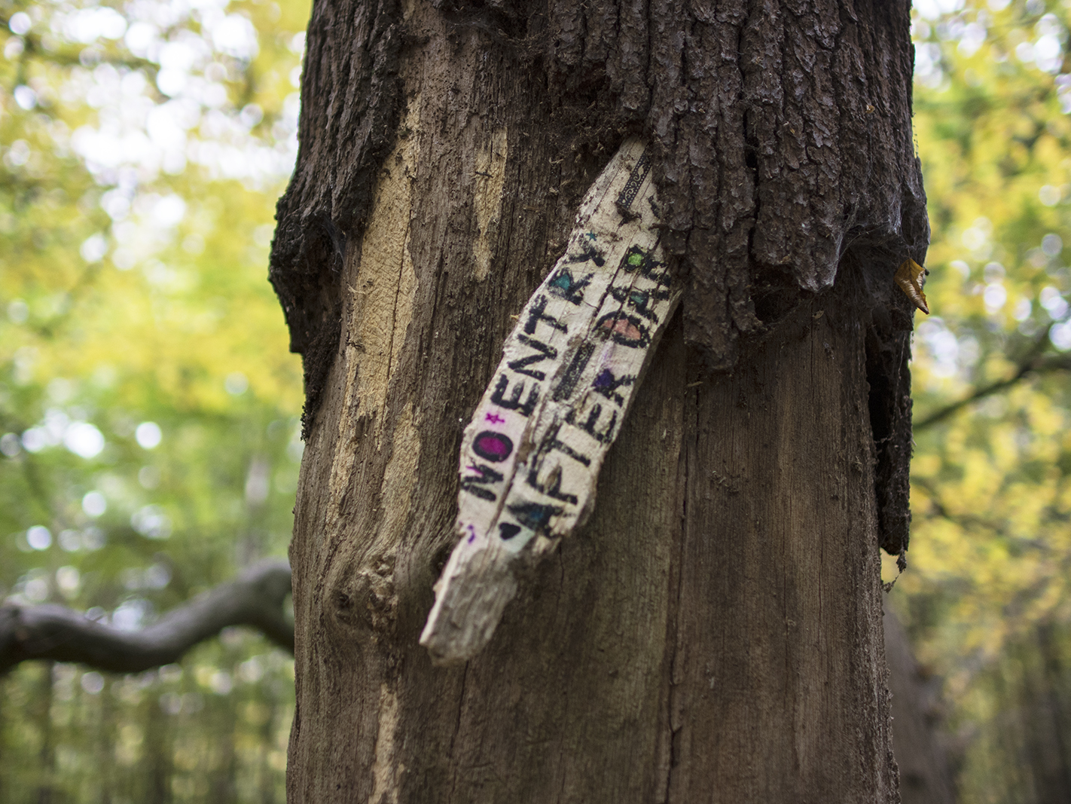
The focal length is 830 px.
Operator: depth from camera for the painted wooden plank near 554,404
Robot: 46.3 cm
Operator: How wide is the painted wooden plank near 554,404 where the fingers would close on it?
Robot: 7.5 cm
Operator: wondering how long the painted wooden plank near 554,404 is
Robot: 31.0 cm
